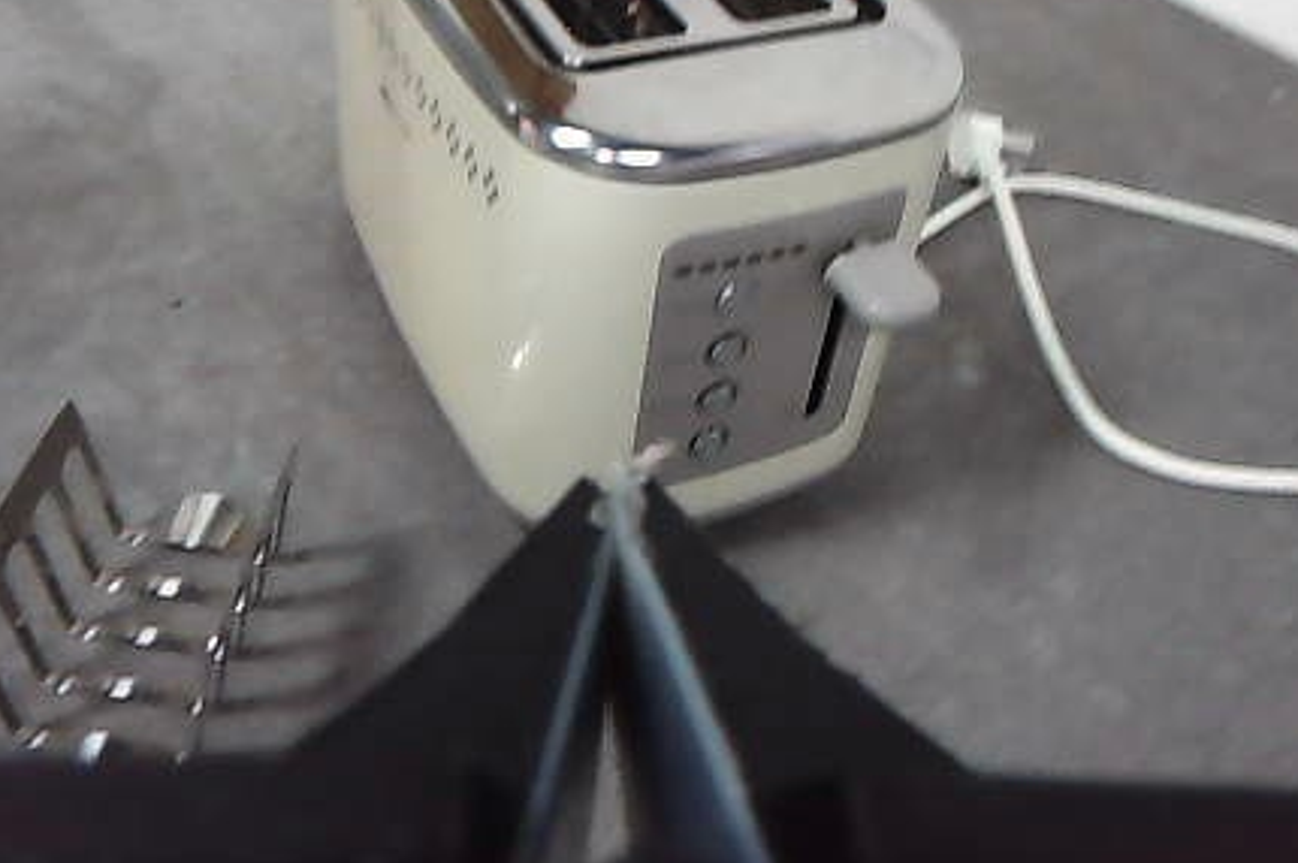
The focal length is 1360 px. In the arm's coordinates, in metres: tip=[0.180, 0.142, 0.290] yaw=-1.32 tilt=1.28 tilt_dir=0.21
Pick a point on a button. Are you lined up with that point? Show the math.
Button: at (885, 282)
Spot straight below the gripper: below the image
Error right in the image ≈ 0.092 m
Error up in the image ≈ 0.214 m
Image right, in the arm's axes = (cos(yaw), sin(yaw)) = (cos(-1.32), sin(-1.32)) = (0.248, -0.969)
Image up, in the arm's axes = (-sin(yaw), cos(yaw)) = (0.969, 0.248)
Move = error right · image right + error up · image up = 0.092 · (0.248, -0.969) + 0.214 · (0.969, 0.248) = (0.230, -0.036) m
New position = tip + move = (0.180, 0.142) + (0.230, -0.036) = (0.410, 0.106) m
Length of the move = √(0.230² + (-0.036)²) = 0.233 m
Lined up (within 0.02 m)? 0.233 ≥ 0.02, so no
